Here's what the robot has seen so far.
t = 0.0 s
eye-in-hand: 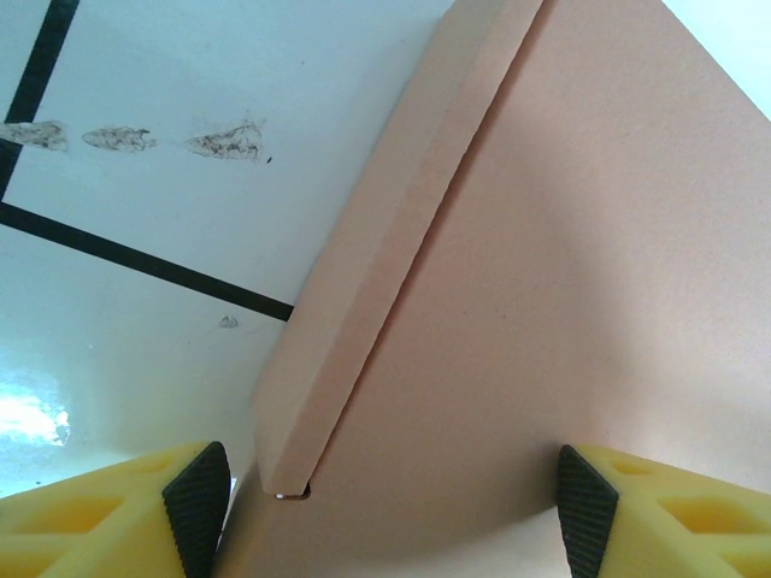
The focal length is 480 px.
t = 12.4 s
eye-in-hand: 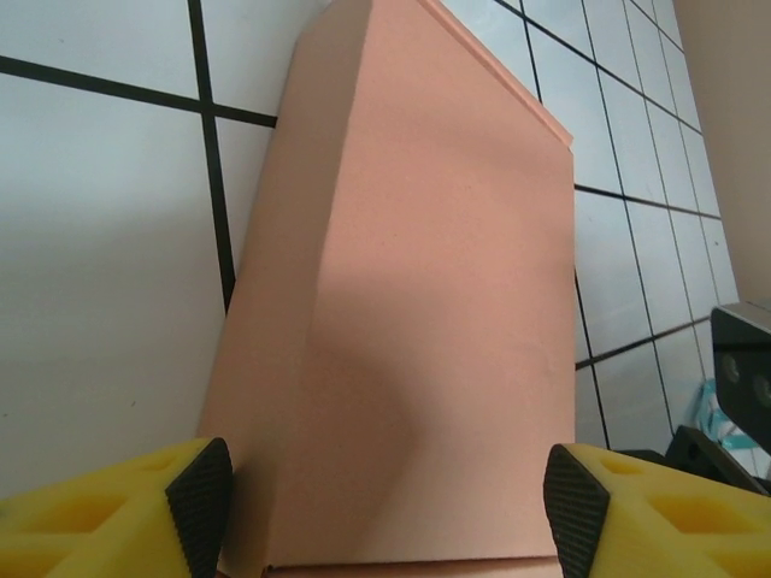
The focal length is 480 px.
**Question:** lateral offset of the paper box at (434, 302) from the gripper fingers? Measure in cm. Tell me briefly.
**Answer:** Close to 1.1 cm right.

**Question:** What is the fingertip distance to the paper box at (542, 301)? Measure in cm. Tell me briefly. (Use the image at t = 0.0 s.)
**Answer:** It's 4.3 cm.

